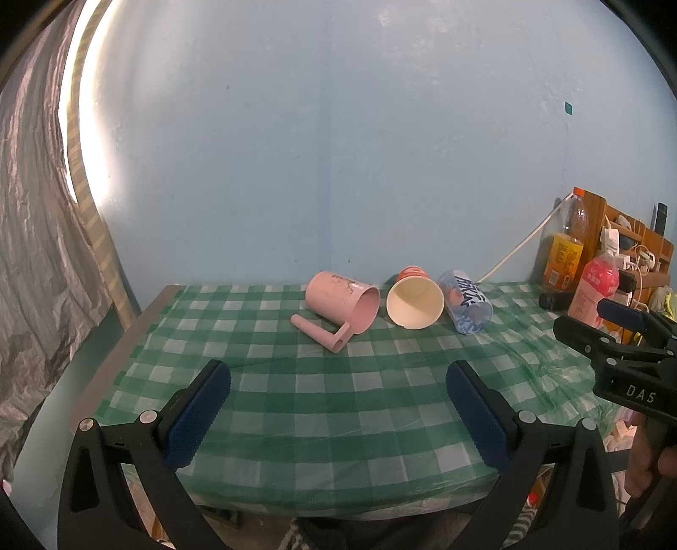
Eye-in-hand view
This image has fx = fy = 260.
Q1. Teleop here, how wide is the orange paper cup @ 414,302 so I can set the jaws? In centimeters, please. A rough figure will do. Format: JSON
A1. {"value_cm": 9}

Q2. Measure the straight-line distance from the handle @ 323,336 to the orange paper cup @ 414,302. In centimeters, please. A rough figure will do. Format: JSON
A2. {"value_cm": 16}

